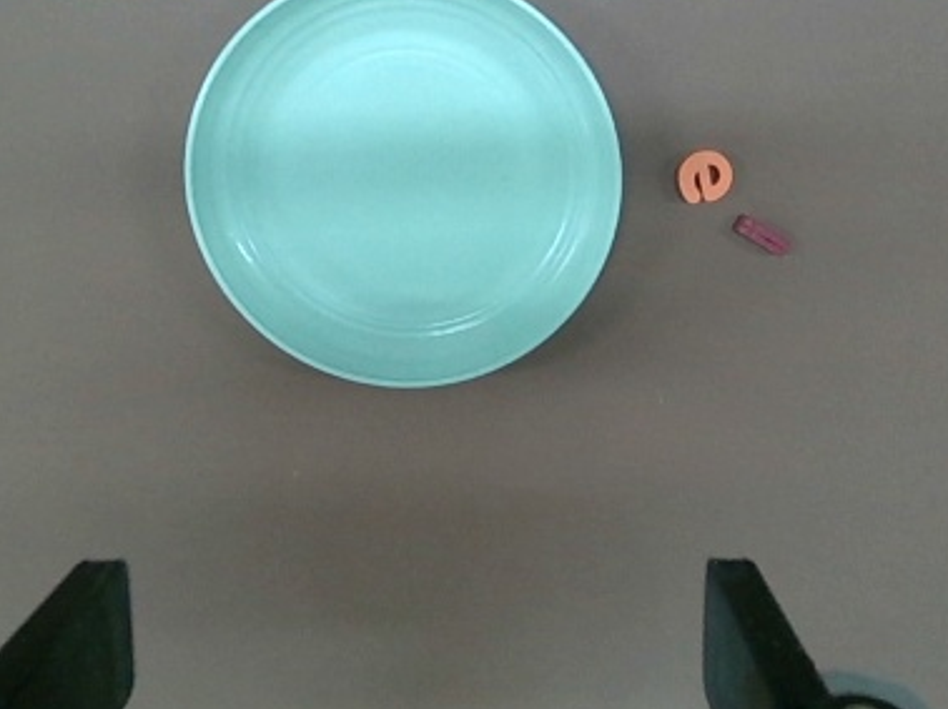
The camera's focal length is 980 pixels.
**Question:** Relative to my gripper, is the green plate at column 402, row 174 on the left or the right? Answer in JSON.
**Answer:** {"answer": "left"}

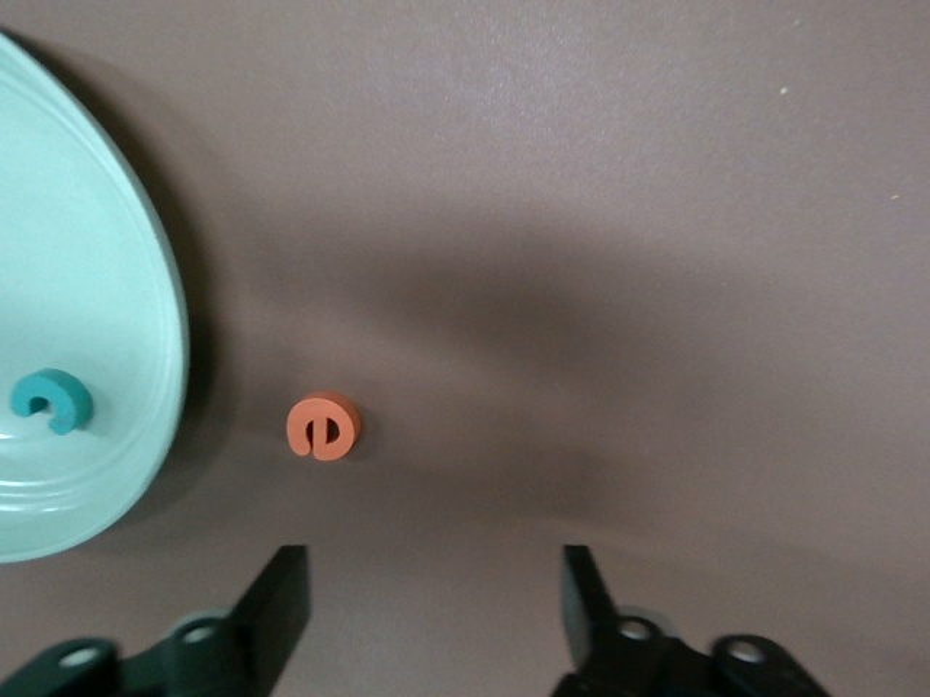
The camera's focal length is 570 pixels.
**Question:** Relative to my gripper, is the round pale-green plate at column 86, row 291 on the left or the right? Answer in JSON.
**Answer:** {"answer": "left"}

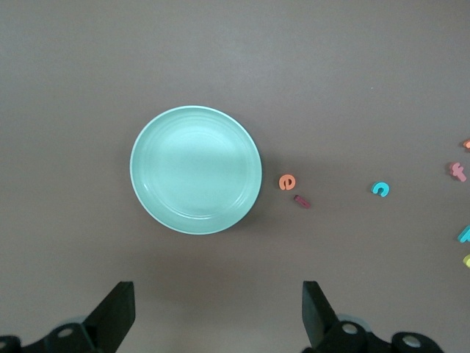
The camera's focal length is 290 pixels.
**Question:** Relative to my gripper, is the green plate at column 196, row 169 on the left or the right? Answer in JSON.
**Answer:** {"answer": "left"}

